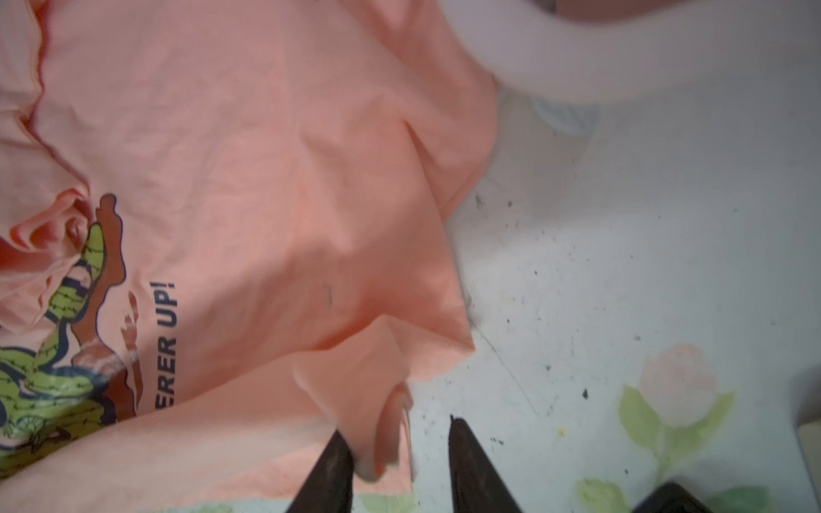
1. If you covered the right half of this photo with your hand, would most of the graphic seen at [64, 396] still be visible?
yes
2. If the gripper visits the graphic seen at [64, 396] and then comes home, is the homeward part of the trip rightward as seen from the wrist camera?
yes
